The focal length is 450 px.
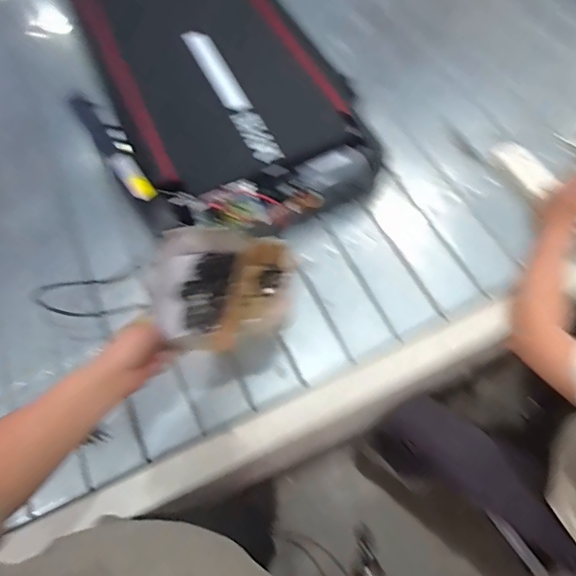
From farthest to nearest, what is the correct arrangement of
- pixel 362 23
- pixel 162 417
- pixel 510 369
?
pixel 362 23 → pixel 510 369 → pixel 162 417

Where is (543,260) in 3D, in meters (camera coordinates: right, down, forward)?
(0.519, -0.056, 0.922)

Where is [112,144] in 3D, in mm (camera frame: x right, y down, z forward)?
(-433, -354, 1115)

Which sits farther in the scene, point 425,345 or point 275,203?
point 275,203

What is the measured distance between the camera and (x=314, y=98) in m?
1.11

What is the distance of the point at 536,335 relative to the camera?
2.699ft

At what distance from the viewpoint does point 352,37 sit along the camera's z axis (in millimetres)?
1932

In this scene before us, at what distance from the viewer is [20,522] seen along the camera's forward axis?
30.59 inches

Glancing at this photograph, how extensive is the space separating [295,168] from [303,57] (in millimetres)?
292

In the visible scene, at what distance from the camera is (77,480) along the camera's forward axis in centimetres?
79.6

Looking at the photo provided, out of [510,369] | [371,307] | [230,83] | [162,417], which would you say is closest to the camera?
[162,417]

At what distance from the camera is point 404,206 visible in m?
1.04

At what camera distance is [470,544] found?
140.8cm

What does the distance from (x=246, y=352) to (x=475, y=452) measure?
1005mm

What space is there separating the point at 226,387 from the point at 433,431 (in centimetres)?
96.0

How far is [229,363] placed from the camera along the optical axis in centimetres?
85.5

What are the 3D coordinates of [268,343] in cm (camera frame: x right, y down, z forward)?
(-3.8, 10.7, 87.2)

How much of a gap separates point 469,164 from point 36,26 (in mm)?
1539

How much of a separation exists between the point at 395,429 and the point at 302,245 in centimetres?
88.7

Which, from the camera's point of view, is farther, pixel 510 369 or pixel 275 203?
pixel 510 369

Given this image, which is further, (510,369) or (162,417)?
(510,369)

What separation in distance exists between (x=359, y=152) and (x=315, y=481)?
113.7 cm

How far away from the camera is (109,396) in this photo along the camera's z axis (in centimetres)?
56.9
